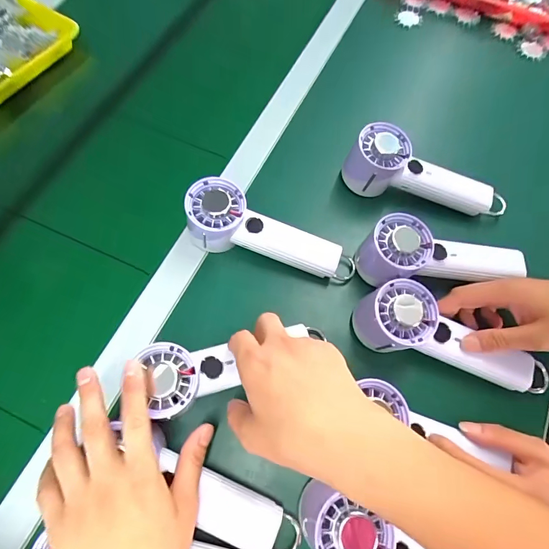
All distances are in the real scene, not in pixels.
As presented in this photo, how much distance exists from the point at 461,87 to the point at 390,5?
0.291 metres

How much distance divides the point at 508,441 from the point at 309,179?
2.534 ft

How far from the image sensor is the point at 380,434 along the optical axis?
21.8 cm

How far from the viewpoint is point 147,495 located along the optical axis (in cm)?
25.8

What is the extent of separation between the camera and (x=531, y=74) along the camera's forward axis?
775mm

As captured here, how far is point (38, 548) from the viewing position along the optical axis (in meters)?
0.267

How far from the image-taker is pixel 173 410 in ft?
1.014

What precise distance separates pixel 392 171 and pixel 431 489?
321 mm

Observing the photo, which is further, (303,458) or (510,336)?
(510,336)

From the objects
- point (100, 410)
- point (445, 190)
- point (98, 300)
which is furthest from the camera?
point (98, 300)

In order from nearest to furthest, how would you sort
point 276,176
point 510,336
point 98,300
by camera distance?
point 510,336 < point 98,300 < point 276,176

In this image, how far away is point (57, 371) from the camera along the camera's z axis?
0.501m

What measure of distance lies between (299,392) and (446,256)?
0.813ft

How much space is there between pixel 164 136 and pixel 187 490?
0.425 m

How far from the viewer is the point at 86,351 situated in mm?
510

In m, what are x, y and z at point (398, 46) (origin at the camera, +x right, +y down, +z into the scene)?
(0.216, -0.398, 0.627)

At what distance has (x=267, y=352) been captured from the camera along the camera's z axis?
26.0cm

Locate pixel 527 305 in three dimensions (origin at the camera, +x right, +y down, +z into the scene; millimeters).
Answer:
(227, 28, 323)

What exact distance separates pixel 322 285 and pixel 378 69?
19.44 inches

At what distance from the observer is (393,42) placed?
24.10 inches

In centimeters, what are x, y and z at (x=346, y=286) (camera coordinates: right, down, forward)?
(8.2, 1.4, 41.3)

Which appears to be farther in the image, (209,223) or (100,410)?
(209,223)
